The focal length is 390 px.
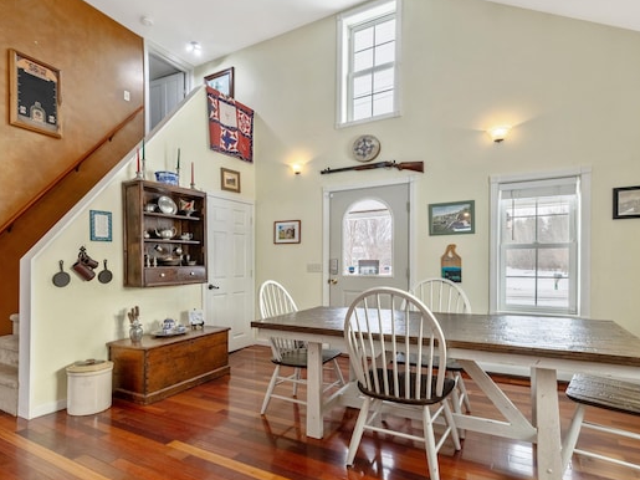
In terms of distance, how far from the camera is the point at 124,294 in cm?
342

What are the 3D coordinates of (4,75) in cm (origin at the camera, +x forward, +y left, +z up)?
(361, 310, 162)

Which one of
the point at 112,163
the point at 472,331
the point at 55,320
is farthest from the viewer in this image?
the point at 112,163

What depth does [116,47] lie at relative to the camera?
16.0 feet

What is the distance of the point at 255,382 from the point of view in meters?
3.60

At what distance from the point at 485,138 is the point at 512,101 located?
0.42m

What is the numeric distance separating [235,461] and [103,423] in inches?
45.3

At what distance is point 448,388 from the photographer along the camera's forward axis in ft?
6.90

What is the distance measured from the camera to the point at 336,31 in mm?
5001

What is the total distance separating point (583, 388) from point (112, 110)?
5.41 meters

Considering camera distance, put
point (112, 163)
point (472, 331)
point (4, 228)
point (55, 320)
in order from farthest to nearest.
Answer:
point (112, 163) → point (4, 228) → point (55, 320) → point (472, 331)

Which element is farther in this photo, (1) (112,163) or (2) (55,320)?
(1) (112,163)

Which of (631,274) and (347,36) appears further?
(347,36)

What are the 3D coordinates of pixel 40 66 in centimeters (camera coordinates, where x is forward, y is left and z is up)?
(395, 298, 185)

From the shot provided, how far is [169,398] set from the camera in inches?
123

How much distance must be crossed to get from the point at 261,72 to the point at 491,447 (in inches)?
202

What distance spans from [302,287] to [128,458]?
3.06 metres

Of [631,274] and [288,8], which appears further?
[288,8]

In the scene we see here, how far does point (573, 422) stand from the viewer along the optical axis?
2100 millimetres

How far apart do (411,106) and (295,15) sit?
202cm

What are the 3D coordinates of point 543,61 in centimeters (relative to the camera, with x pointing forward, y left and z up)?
(391, -213, 171)

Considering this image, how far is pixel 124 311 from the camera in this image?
11.2 ft

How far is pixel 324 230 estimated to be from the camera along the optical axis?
4.90 m
